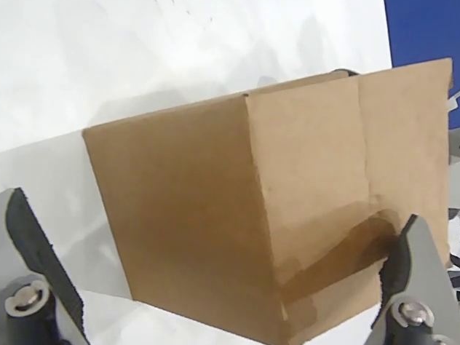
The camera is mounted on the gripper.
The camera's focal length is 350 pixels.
I want to know how far the cardboard @ (258, 213) is from the camera. Measure in centimetres. A rough figure will do. Just the number. 9
Estimate the actual length of the cardboard @ (258, 213). Measure in centimetres. A rough figure will do. Just the number. 14
